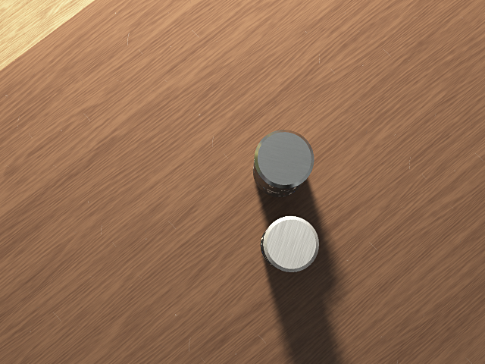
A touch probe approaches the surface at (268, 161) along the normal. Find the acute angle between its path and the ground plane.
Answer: 90 deg.
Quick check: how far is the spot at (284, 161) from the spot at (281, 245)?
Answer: 10.3 cm.
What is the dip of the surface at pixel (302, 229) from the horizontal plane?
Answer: 0 deg.
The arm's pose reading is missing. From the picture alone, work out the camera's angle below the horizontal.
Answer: 82 deg.
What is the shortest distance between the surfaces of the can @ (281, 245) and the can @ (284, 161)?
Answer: 3.5 cm.
